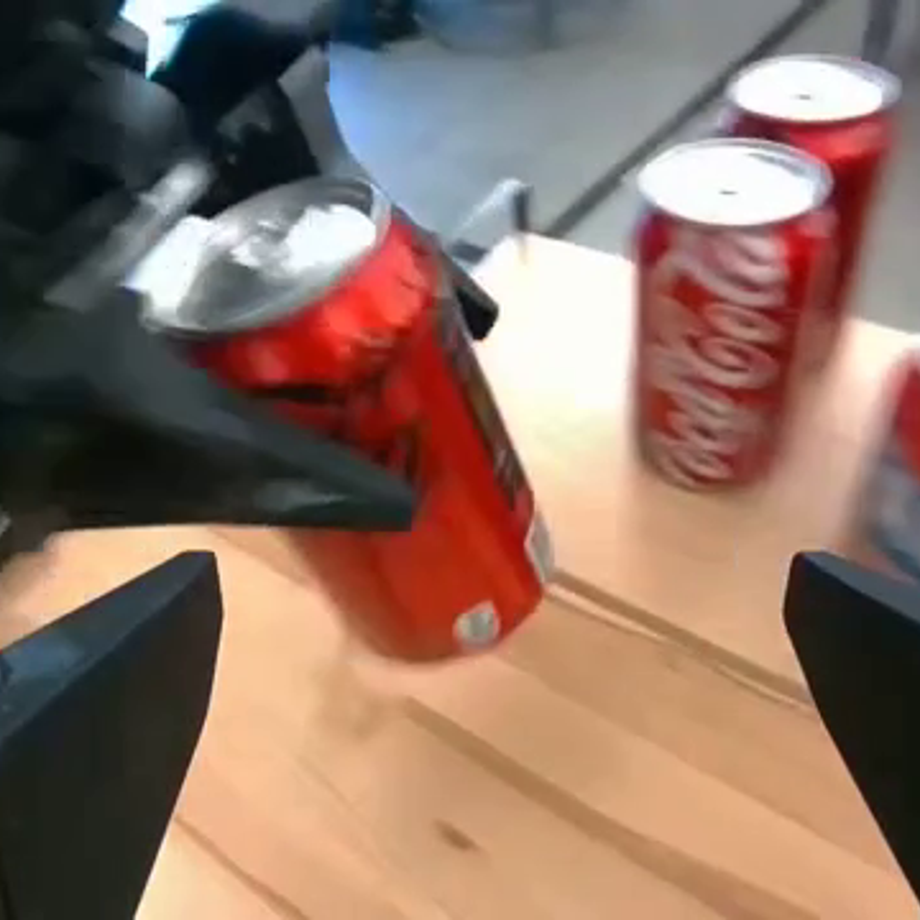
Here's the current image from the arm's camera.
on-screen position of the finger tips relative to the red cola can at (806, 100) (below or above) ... below
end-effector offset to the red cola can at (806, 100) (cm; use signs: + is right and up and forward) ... (12.0, 7.1, 23.8)
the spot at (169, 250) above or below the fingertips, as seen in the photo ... above
